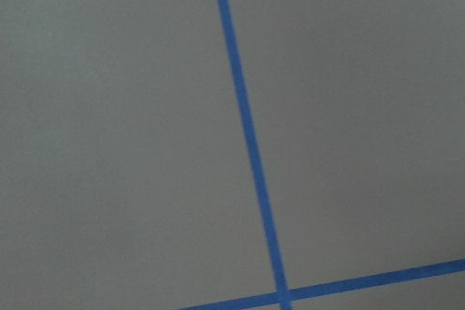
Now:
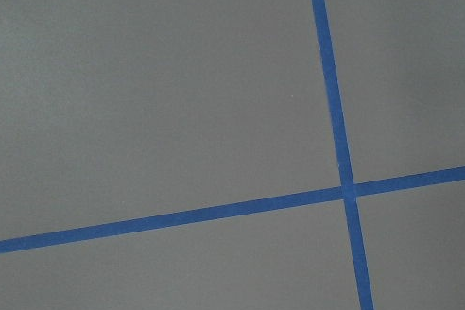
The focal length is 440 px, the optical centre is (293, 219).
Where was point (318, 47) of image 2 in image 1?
[255, 173]
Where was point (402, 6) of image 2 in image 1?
[324, 136]
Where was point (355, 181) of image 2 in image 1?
[289, 287]
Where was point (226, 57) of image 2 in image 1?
[177, 183]
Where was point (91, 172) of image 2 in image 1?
[64, 282]
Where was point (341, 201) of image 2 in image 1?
[277, 305]
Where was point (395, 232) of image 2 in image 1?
out of view
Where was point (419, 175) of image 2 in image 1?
[343, 281]
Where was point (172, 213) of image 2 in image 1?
out of view
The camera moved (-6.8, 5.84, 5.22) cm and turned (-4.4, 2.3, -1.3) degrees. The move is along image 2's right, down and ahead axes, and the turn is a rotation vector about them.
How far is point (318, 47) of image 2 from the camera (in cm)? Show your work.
Same point in image 1: (255, 173)
Lens distortion: small
Without the rotation = (255, 173) rotated by (4.4, -2.3, 1.3) degrees = (238, 137)
Parallax in y = 137 − 47 = 90 px
Pixels from centre = 137 − 219 = -82 px
Depth = (focal length × move down − pixels from centre × move ahead) ÷ parallax = (440 × 5.84 − (-82) × 5.22) ÷ 90 = (2569.6 − (-428.04)) ÷ 90 = 2997.64 ÷ 90 = 33.3 cm
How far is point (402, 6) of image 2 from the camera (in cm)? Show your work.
Same point in image 1: (324, 136)
Lens distortion: small
Without the rotation = (324, 136) rotated by (4.4, -2.3, 1.3) degrees = (309, 101)
Parallax in y = 101 − 6 = 95 px
Pixels from centre = 101 − 219 = -118 px
Depth = (focal length × move down − pixels from centre × move ahead) ÷ parallax = (440 × 5.84 − (-118) × 5.22) ÷ 95 = (2569.6 − (-615.96)) ÷ 95 = 3185.56 ÷ 95 = 33.5 cm
